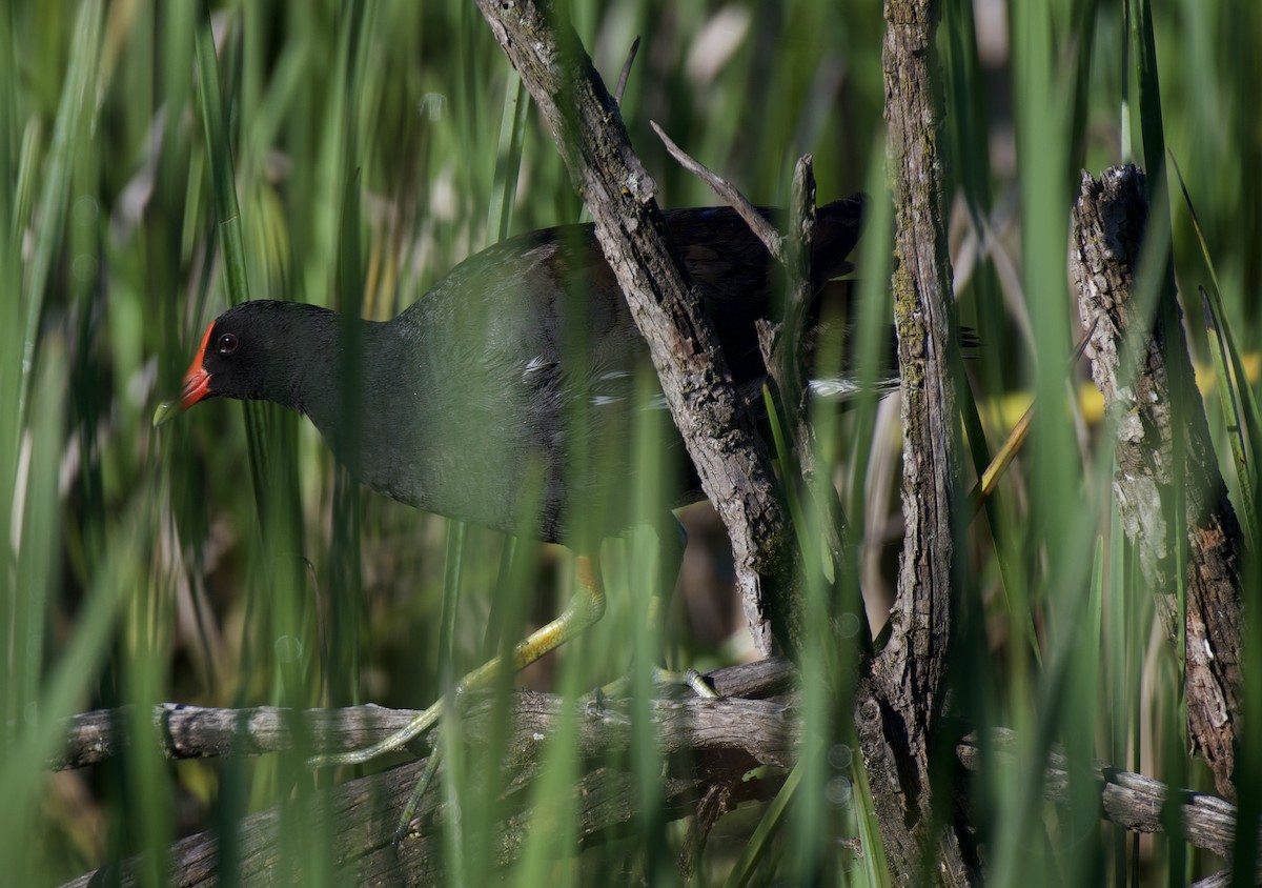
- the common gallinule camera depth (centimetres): 85
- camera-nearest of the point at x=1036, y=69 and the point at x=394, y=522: point at x=1036, y=69
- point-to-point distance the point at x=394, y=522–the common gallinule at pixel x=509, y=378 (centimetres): 26
